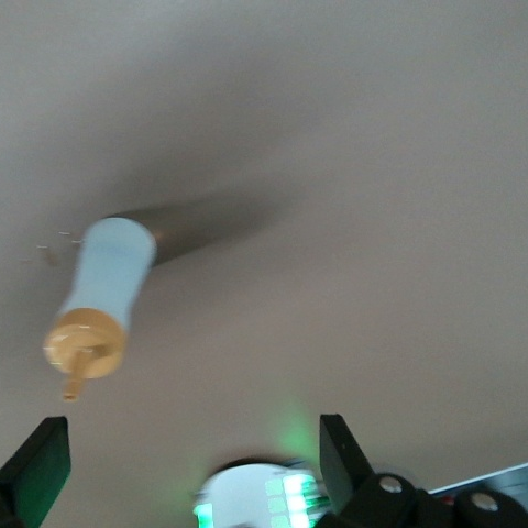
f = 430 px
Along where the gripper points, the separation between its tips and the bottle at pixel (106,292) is 181 millimeters.
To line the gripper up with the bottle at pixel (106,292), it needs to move 82 millimeters to the left.
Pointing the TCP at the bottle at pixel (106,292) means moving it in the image up.
